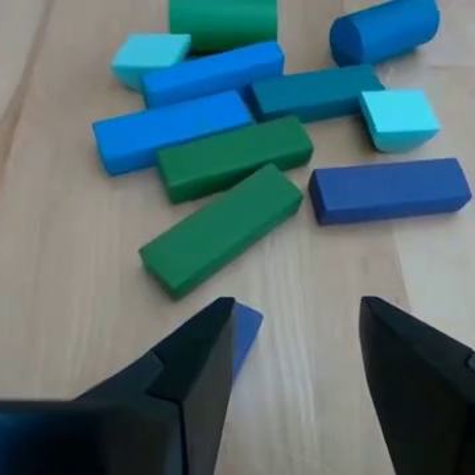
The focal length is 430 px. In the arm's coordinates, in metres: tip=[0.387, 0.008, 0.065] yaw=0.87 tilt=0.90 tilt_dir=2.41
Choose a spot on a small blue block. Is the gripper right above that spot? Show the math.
Small blue block: at (244, 331)
Spot straight below the gripper: (277, 379)
Gap right in the image ≈ -0.014 m
Gap up in the image ≈ 0.016 m
Image right, in the arm's axes = (cos(yaw), sin(yaw)) = (cos(0.87), sin(0.87)) = (0.645, 0.764)
Image up, in the arm's axes = (-sin(yaw), cos(yaw)) = (-0.764, 0.645)
Move = gap right × image right + gap up × image up = -0.014 × (0.645, 0.764) + 0.016 × (-0.764, 0.645) = (-0.021, 0.000) m
New position = tip + move = (0.387, 0.008) + (-0.021, 0.000) = (0.366, 0.008) m
Distance to move = √((-0.021)² + 0.000²) = 0.021 m
Lined up (within 0.02 m)? 0.021 ≥ 0.02, so no
